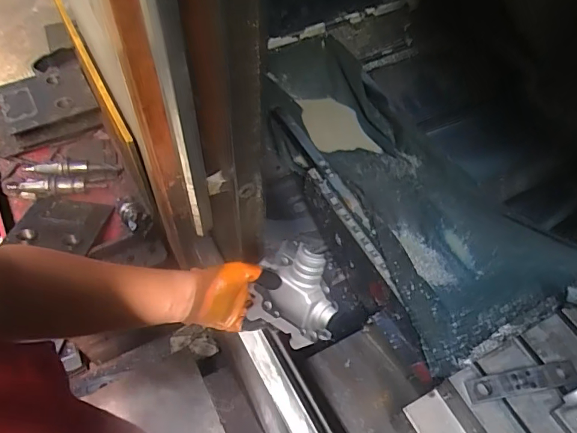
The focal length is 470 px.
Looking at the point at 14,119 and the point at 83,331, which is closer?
the point at 83,331

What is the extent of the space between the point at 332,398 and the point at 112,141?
988 mm

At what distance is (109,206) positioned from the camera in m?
1.306

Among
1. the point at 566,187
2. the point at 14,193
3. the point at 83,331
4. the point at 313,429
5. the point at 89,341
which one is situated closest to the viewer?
the point at 83,331

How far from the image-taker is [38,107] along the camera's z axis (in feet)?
4.856

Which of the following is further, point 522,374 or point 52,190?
point 52,190

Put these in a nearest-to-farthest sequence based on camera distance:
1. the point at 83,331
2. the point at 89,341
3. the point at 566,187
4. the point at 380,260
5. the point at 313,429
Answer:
the point at 83,331 < the point at 313,429 < the point at 380,260 < the point at 89,341 < the point at 566,187

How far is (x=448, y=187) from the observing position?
123.5 cm

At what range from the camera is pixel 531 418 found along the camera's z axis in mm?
817

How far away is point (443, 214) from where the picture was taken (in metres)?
1.211

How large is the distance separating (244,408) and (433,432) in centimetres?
71.1

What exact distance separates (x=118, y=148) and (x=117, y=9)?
35.40 inches

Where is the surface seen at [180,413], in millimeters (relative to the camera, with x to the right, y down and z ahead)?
(-330, 603, 1390)

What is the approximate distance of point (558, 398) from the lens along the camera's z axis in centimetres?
81.9

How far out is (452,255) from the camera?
1163mm

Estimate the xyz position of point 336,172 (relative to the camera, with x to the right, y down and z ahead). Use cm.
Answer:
(13.3, -12.3, 131.8)

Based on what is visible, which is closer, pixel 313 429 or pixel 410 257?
pixel 313 429

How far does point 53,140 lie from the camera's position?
1409mm

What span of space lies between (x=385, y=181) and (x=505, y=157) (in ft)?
3.164

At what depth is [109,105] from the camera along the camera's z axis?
3.403 feet

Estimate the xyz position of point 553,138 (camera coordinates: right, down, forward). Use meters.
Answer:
(1.052, -0.307, 1.904)

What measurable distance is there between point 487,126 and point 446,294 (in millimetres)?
1093

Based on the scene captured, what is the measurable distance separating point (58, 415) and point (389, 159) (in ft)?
3.696
